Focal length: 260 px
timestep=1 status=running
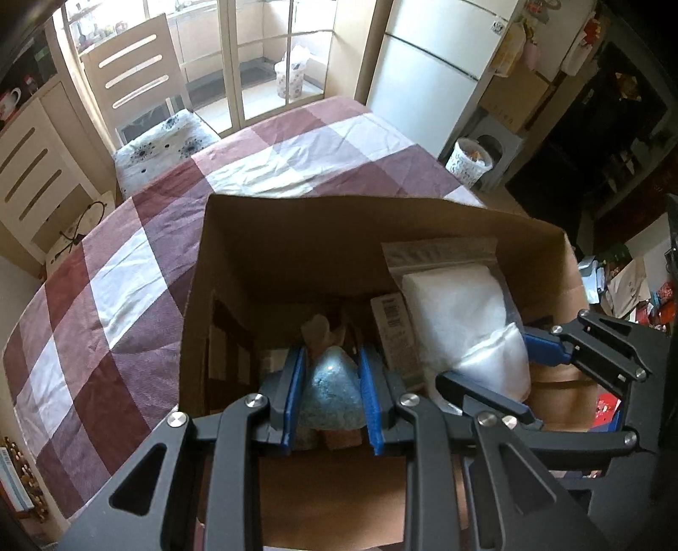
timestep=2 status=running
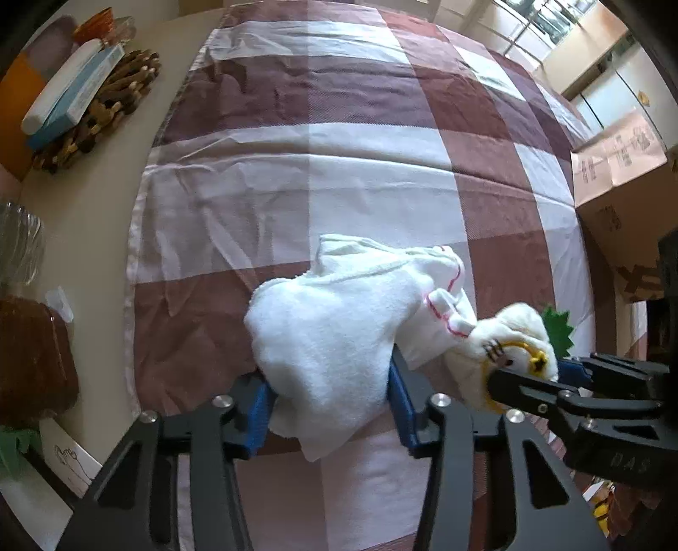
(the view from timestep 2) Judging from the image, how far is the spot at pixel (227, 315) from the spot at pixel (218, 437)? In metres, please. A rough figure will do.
0.08

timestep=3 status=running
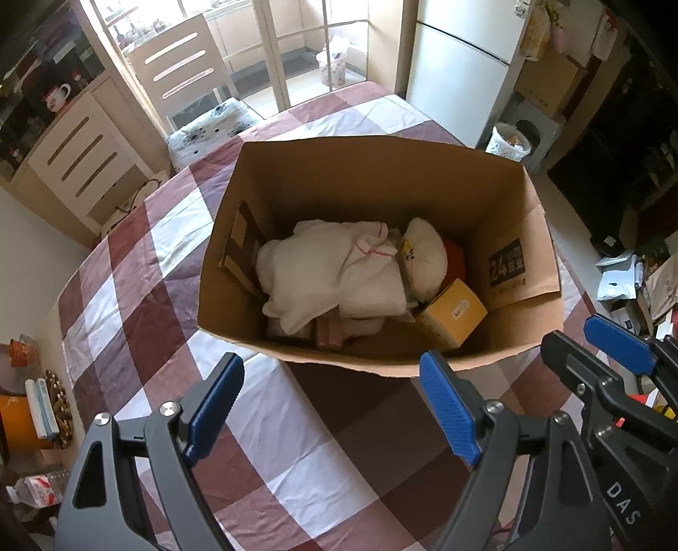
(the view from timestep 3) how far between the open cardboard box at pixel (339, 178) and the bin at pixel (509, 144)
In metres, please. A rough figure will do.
1.30

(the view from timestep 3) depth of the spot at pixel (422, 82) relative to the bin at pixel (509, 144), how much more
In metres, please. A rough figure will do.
0.22

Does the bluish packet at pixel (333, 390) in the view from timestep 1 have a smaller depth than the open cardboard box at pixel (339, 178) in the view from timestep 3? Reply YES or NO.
YES

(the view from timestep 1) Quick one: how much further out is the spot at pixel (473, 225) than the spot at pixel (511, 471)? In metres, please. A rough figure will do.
0.08

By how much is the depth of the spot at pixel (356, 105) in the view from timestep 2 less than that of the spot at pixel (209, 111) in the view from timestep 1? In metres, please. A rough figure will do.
1.20

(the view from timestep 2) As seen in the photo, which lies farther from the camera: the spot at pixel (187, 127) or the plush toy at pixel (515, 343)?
spot at pixel (187, 127)

